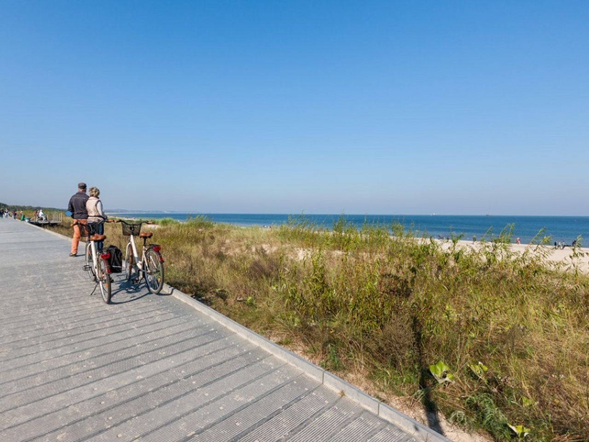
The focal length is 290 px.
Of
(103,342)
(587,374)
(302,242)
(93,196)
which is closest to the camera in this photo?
(587,374)

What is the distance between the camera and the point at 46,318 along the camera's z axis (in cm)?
401

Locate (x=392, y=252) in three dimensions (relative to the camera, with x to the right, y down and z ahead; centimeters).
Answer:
(191, 62, 559)

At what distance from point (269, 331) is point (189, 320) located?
1.20m

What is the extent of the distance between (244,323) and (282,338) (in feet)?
2.52

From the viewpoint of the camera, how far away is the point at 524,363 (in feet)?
9.24

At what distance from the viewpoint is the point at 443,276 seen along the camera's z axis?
4.80 m

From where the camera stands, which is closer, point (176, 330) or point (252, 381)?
point (252, 381)

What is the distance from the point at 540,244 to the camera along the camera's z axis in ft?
16.2

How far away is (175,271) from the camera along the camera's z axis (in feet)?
22.0

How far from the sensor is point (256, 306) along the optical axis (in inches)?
189

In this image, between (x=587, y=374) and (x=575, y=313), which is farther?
(x=575, y=313)

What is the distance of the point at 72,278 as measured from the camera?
6086 millimetres

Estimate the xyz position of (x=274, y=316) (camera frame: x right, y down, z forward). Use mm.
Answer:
(-294, 1363, 4105)

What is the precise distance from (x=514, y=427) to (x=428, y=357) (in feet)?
3.05

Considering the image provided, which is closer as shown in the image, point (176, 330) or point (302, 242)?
point (176, 330)

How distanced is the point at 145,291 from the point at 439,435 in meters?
5.11

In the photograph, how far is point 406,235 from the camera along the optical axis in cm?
732

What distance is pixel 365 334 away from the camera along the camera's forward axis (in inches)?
134

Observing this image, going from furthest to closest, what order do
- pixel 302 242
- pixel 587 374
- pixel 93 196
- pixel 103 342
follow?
pixel 302 242
pixel 93 196
pixel 103 342
pixel 587 374

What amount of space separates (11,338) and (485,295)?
20.7ft

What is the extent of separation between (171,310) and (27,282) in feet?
11.7

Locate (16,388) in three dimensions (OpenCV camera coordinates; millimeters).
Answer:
(-2434, 1463, 2504)
